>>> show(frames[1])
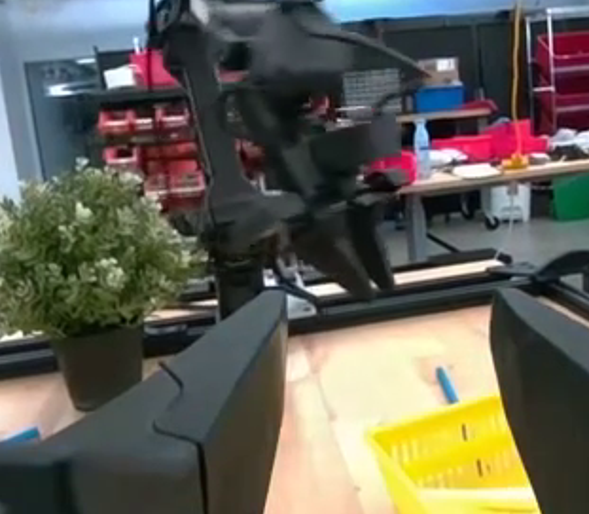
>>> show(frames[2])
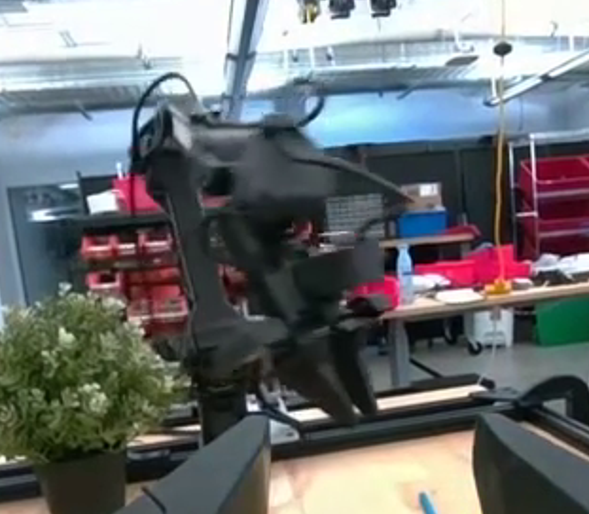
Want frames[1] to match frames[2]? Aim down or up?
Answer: up
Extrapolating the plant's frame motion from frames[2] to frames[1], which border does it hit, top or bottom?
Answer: top
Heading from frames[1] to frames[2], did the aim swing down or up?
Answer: up
